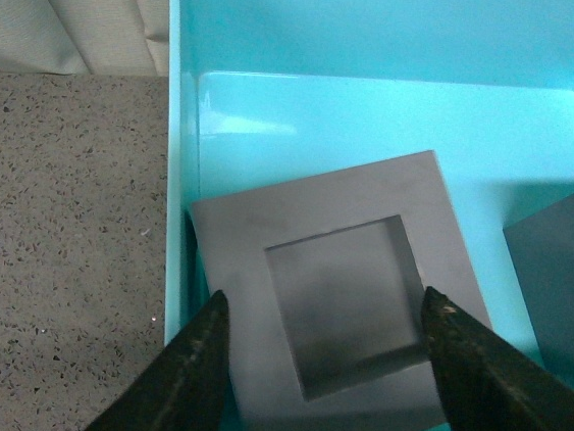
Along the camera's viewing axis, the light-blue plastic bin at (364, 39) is 0.26 m out.
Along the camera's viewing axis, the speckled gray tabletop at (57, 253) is 0.21 m out.
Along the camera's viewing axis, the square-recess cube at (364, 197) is 0.16 m out.
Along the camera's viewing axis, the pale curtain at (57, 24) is 0.23 m out.
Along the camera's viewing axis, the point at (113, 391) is 0.19 m out.
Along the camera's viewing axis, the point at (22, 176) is 0.22 m out.
